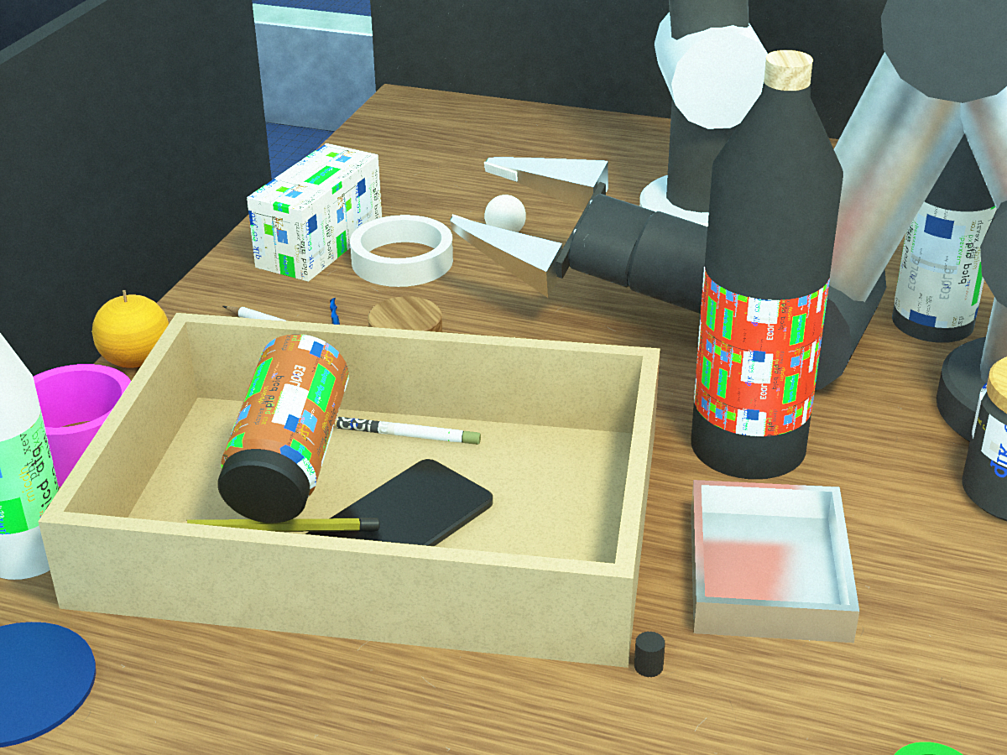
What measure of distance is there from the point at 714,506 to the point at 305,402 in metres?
0.301

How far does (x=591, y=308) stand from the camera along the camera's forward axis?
4.174 ft

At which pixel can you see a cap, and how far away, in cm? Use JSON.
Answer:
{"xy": [649, 653], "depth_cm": 88.7}

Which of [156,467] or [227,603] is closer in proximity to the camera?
[227,603]

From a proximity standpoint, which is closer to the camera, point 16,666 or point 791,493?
point 16,666

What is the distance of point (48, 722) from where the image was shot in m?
0.866

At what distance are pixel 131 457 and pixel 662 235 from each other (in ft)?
1.511

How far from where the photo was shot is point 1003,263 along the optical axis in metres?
1.015

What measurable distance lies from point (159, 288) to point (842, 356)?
2.757ft

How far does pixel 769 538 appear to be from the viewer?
39.53 inches

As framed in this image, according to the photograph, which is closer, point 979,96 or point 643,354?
point 979,96

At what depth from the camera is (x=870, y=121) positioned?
40.70 inches

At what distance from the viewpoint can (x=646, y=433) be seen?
98.7 cm

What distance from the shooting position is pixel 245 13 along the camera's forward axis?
1718 mm

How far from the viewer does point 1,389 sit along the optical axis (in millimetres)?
906

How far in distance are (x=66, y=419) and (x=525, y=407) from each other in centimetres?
36.3

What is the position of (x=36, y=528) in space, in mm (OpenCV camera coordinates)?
(-315, 102, 965)

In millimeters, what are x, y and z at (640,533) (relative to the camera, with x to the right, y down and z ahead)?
(91, 104, 952)
